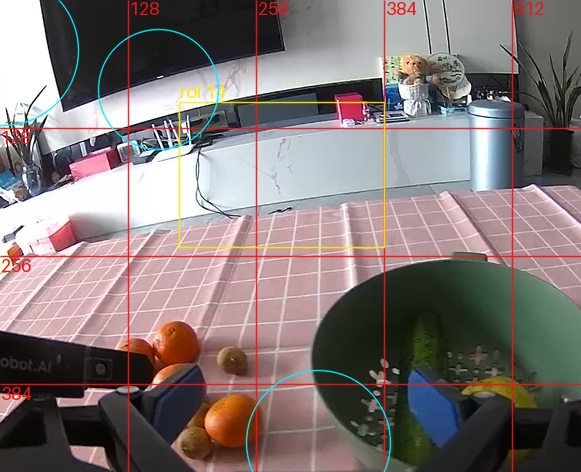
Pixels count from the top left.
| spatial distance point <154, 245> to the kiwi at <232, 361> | 14.8 inches. |
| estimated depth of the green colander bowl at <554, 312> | 9.8 inches. |
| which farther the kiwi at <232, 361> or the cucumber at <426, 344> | The kiwi. |
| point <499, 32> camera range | 65.9 inches. |
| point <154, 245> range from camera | 26.0 inches. |
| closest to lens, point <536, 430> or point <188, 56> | Point <536, 430>. |
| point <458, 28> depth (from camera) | 66.7 inches. |
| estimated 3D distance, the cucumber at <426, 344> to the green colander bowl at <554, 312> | 4.1 inches. |
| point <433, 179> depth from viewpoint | 70.1 inches. |
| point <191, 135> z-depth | 77.5 inches. |
